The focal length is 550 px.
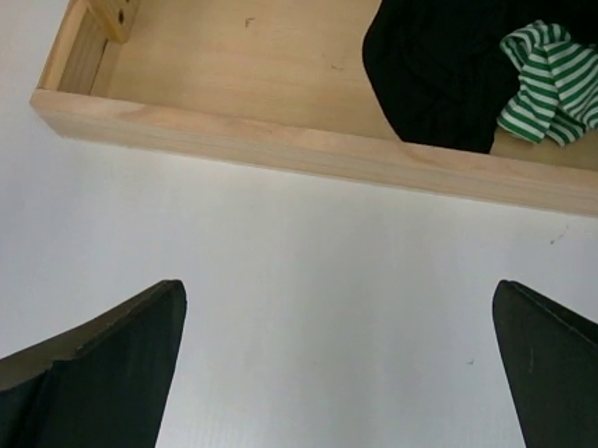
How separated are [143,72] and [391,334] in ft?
1.011

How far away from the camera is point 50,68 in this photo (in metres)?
0.435

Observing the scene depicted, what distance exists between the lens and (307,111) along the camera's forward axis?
1.534 ft

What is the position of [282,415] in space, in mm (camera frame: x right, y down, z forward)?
(-12, 139, 397)

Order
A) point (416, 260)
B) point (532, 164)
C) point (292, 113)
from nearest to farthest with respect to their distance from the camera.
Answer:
point (532, 164), point (416, 260), point (292, 113)

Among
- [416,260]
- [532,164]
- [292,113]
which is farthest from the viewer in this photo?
[292,113]

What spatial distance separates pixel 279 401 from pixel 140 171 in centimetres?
21.8

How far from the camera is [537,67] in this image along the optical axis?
405 millimetres

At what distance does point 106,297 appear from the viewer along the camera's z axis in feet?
1.413

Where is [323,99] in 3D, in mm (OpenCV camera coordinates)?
(22, -108, 470)

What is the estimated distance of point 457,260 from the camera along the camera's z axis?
426 mm

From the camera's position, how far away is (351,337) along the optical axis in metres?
0.411

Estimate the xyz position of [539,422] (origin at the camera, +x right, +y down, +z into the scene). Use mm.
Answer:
(52, 43, 113)

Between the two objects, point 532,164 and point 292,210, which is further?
point 292,210

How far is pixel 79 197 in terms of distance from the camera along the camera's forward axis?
0.457 metres

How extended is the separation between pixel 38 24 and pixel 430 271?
41.5 cm

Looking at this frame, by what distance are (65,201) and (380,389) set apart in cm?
29.2

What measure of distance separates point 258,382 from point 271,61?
10.71 inches

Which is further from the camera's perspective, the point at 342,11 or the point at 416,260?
the point at 342,11

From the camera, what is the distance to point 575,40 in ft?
1.315

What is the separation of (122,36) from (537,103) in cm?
35.6

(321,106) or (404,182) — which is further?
(321,106)

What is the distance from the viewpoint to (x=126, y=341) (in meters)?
0.113
